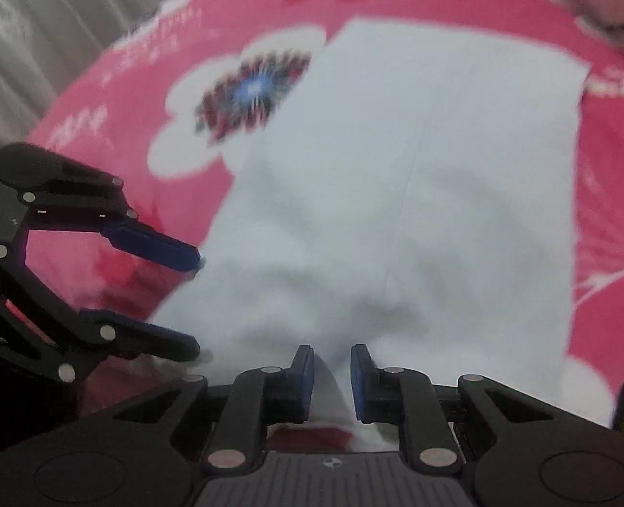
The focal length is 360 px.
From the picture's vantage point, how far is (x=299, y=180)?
23.7 cm

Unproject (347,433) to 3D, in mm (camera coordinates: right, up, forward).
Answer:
(17, -88, 162)

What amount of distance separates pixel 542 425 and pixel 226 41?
1.619ft

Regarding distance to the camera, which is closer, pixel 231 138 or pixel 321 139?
pixel 321 139

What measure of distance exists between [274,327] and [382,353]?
5.8cm

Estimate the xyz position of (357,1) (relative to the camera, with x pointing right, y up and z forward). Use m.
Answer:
(0.052, 0.323, 0.380)

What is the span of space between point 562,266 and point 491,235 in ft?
0.142

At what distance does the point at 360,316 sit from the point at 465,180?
3.85 inches

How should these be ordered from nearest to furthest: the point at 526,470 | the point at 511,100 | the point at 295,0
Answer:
1. the point at 526,470
2. the point at 511,100
3. the point at 295,0

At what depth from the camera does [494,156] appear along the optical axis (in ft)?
0.634

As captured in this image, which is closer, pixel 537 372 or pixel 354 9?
pixel 537 372

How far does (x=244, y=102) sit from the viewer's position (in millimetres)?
321

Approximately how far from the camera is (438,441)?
0.059 meters

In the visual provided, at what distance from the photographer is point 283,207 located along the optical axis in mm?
230

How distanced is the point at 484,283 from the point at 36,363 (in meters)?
0.207

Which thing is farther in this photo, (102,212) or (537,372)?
(102,212)

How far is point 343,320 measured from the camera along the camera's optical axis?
0.180 meters

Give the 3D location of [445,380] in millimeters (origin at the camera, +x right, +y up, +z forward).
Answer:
(64, -61, 158)

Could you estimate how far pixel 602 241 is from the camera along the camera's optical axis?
16.6 centimetres

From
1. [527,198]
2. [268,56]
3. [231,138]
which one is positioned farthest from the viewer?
[268,56]

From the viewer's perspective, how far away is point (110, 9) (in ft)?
3.433

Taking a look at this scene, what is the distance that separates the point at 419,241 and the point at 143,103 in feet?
1.221

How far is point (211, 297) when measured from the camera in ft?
0.695
